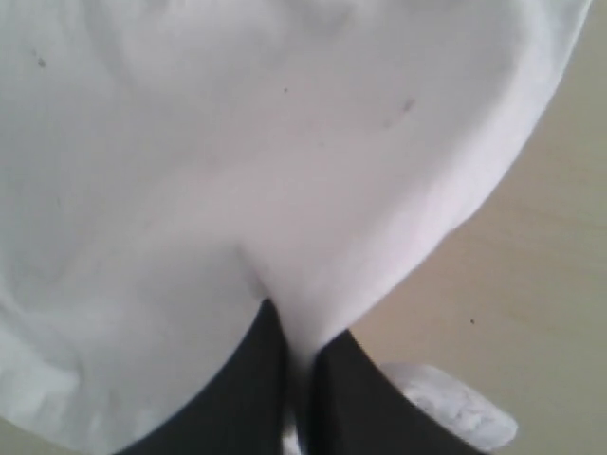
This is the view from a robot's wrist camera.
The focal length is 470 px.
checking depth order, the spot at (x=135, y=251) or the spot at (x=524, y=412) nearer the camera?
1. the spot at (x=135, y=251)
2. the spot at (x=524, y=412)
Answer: 2
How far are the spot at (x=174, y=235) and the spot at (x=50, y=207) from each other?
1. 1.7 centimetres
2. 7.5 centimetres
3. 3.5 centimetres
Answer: 2
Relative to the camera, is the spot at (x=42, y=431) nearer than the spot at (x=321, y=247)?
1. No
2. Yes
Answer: 1
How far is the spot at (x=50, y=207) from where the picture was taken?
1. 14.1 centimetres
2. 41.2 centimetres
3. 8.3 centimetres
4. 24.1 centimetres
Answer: 4
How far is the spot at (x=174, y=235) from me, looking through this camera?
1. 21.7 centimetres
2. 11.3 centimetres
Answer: 1
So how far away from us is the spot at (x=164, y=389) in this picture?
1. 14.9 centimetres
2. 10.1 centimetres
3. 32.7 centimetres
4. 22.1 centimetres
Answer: 4
